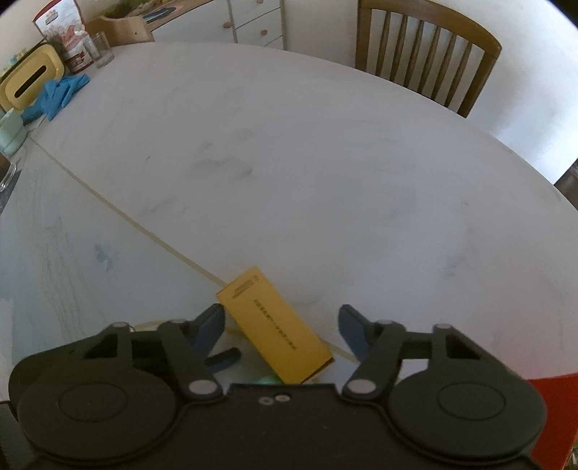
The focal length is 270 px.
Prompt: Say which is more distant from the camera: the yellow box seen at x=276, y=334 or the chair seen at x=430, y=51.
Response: the chair

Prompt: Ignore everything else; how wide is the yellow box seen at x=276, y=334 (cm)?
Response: approx. 3.0 centimetres

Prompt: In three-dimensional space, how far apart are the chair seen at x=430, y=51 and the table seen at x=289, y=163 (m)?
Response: approx. 0.822 metres

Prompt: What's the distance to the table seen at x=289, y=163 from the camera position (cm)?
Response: approx. 23.2 centimetres

